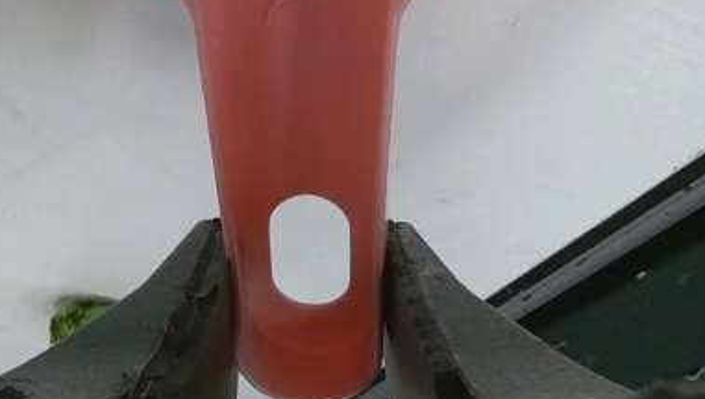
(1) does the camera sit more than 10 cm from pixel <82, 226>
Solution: Yes.
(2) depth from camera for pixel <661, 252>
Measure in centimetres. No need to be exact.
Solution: ~25 cm.
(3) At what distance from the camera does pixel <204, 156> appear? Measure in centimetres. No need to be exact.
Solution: ~21 cm.
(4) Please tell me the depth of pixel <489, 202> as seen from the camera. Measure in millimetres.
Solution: ~223 mm.
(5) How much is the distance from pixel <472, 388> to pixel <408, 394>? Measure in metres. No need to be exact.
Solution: ~0.02 m.
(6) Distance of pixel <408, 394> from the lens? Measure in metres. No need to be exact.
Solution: ~0.09 m.
